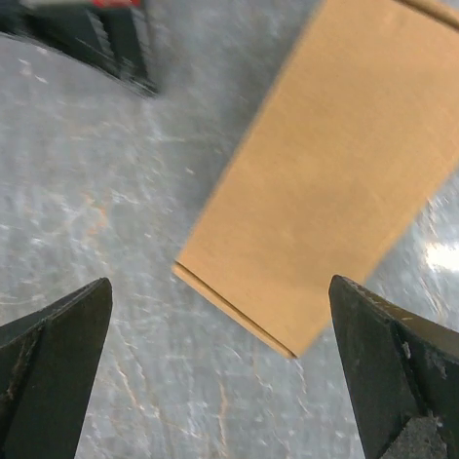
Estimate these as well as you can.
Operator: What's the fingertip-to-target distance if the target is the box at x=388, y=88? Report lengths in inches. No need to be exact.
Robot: Around 4 inches, I'd say.
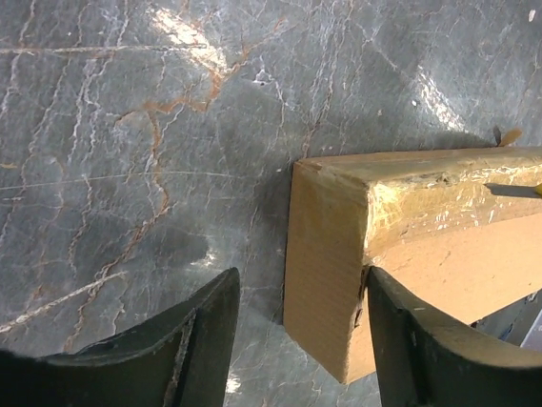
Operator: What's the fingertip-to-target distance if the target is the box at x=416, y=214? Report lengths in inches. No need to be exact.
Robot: Around 2 inches, I'd say.
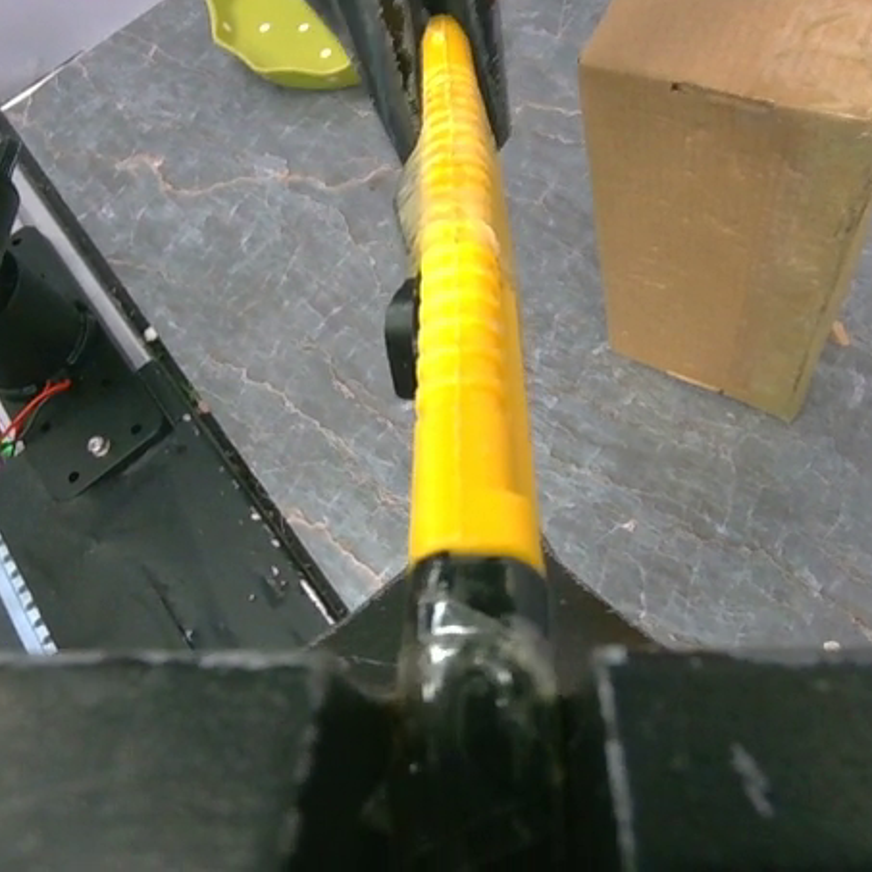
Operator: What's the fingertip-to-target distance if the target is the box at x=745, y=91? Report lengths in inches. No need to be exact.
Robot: Around 6 inches, I'd say.
